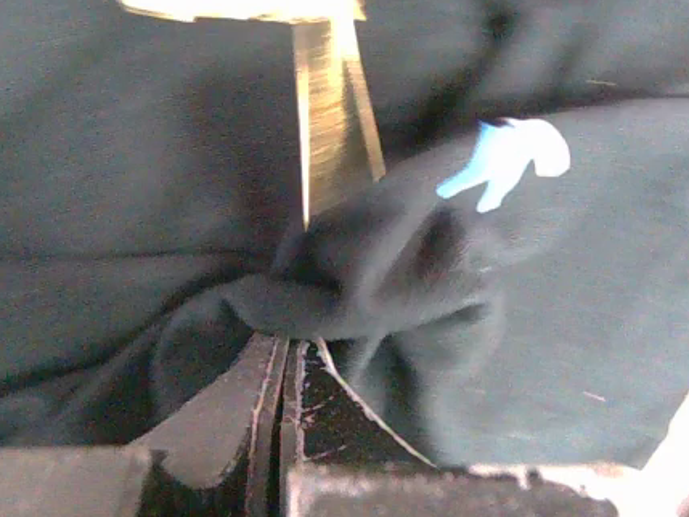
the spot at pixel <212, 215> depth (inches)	5
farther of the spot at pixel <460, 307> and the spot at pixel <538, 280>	spot at pixel <538, 280>
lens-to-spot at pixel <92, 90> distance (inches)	4
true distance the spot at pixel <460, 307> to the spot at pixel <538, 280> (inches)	4
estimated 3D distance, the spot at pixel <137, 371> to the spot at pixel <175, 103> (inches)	2
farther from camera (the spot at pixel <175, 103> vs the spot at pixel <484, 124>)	spot at pixel <484, 124>
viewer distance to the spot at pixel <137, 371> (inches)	5
